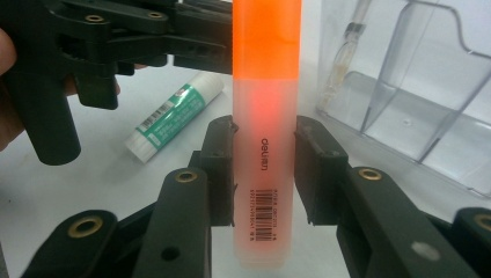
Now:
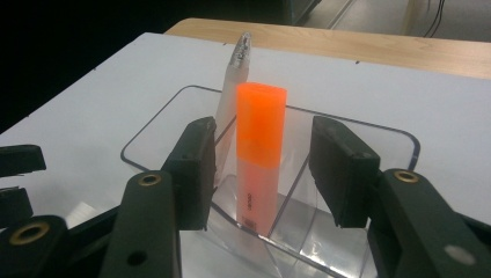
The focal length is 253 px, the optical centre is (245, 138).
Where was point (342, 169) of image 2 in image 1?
on the gripper
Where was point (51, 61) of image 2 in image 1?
out of view
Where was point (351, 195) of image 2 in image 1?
on the gripper
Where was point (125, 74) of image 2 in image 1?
out of view
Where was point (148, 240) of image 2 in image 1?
on the gripper
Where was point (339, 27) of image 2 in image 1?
out of view
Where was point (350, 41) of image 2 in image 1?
out of view
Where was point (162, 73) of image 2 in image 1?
out of view
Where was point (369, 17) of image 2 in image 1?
out of view
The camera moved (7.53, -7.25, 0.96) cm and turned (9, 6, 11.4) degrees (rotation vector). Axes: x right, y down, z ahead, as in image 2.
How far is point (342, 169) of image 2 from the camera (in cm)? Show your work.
In image 1: it moves with the camera, so can't triangulate
Estimated depth ≈ 8.0 cm
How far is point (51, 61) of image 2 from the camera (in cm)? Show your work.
In image 1: out of view, so can't triangulate
Estimated depth ≈ 55.7 cm
